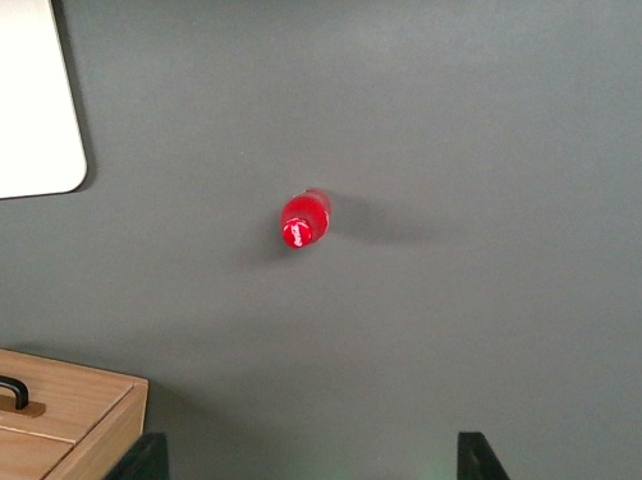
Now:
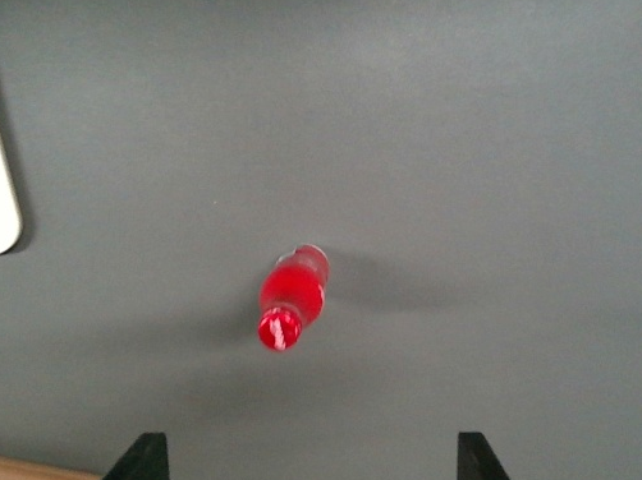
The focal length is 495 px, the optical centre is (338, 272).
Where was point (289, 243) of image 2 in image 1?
[300, 186]
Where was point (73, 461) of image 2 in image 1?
[121, 363]
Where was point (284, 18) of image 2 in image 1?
[300, 7]
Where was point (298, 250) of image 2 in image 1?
[307, 191]
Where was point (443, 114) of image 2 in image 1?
[422, 86]
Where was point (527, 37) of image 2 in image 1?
[489, 26]
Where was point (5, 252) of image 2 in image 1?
[74, 189]
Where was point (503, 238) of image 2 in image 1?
[468, 185]
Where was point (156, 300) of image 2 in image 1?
[193, 231]
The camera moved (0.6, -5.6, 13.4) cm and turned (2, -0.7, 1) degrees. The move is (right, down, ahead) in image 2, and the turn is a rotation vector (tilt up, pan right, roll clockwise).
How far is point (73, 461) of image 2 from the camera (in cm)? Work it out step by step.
Same point in image 1: (121, 363)
Lens distortion: small
Without the rotation = (121, 363) rotated by (-2, 0.7, -1) degrees = (128, 384)
Parallax in y = 384 - 461 = -77 px
Pixels from centre = 384 - 272 = 112 px
Depth = (focal length * move down - pixels from centre * move ahead) / parallax = (495 * (-5.6) - 112 * 13.4) / (-77) = (-2772 - 1500.8) / (-77) = -4272.8 / (-77) = 55.5 cm
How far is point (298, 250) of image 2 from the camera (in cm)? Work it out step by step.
Same point in image 1: (307, 191)
Lens distortion: small
Without the rotation = (307, 191) rotated by (-2, 0.7, -1) degrees = (312, 209)
Parallax in y = 209 - 250 = -41 px
Pixels from centre = 209 - 272 = -63 px
Depth = (focal length * move down - pixels from centre * move ahead) / parallax = (495 * (-5.6) - (-63) * 13.4) / (-41) = (-2772 - (-844.2)) / (-41) = -1927.8 / (-41) = 47.0 cm
